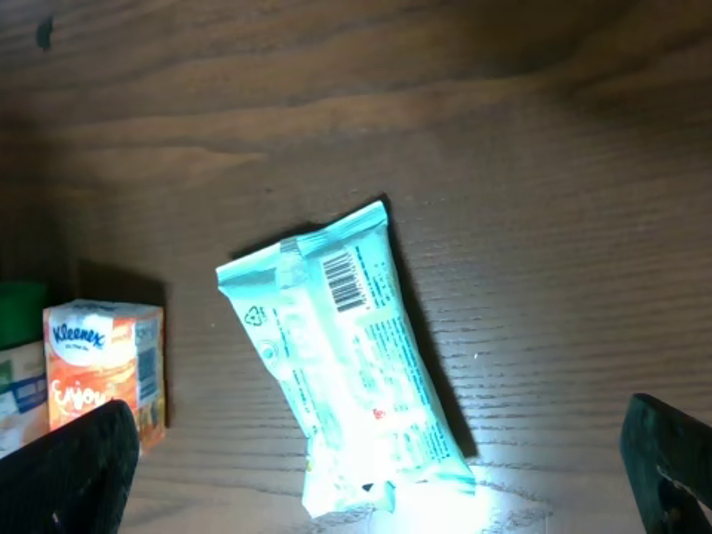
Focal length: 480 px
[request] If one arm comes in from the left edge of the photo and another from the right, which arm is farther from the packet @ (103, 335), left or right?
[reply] right
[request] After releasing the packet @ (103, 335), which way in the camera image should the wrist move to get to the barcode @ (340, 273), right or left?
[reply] right
